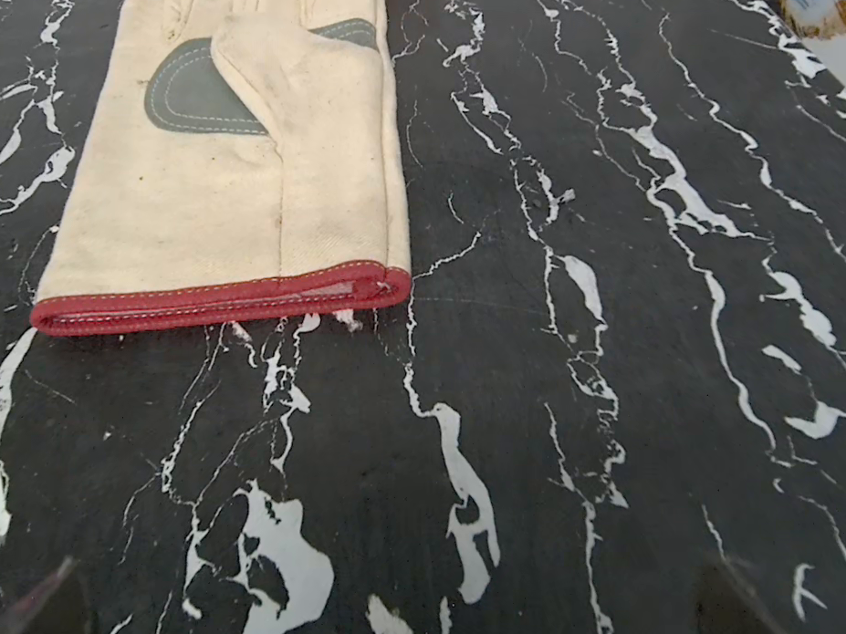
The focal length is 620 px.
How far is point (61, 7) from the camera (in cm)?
35.1
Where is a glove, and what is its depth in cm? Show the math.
Pixel: (231, 144)
Endpoints: (87, 138), (395, 116)
Size in pixels = √((395 − 87)² + (138 − 116)²) = 309 px
Physical size ≈ 13.1 cm
Depth = focal length × physical size / size in pixels = 620 × 13.1 / 309 = 26.3 cm
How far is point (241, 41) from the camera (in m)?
0.285
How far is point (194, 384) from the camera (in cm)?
20.0
